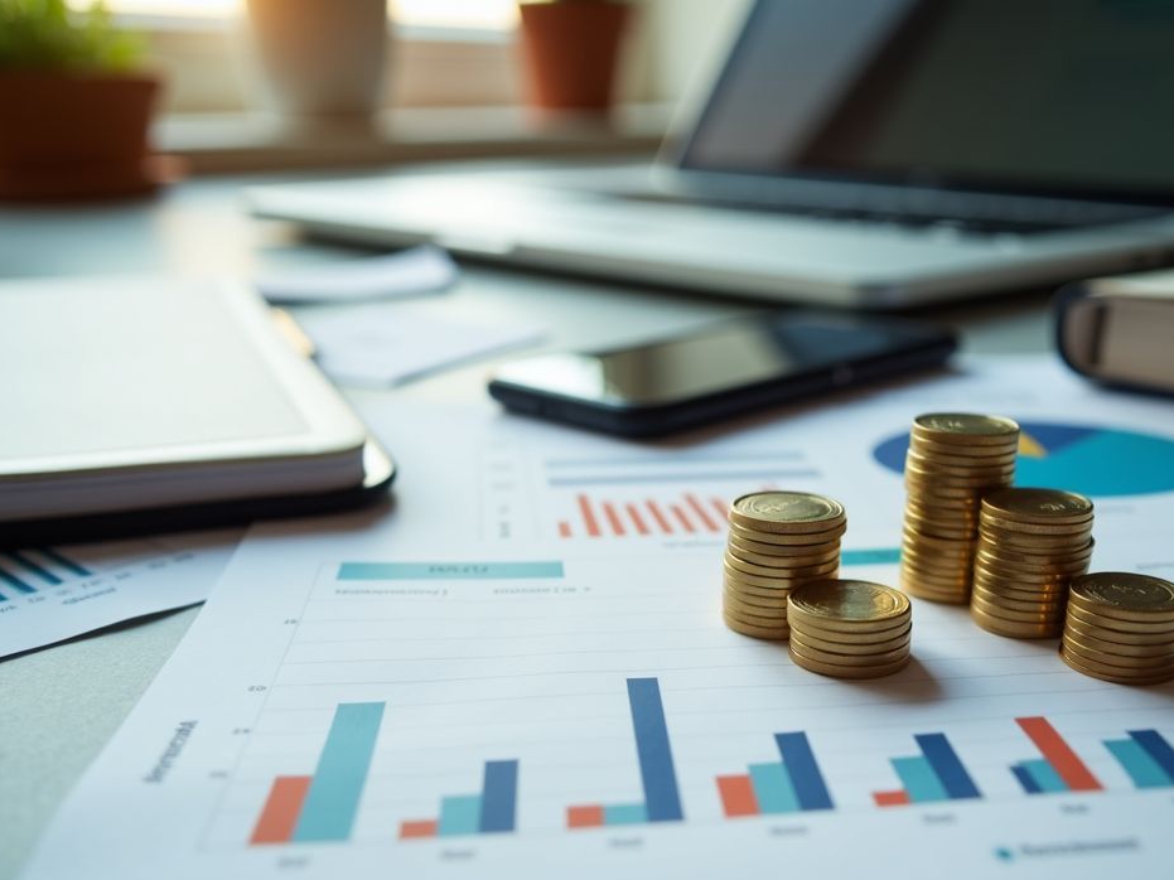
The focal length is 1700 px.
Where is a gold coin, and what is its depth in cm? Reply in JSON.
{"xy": [1130, 595], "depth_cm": 33.0}
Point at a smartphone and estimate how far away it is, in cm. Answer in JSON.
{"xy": [718, 370], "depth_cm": 47.3}
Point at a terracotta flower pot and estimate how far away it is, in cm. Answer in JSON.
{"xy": [47, 134], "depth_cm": 91.3}
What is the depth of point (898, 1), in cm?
78.5
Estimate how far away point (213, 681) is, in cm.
31.8
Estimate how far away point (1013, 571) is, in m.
0.339
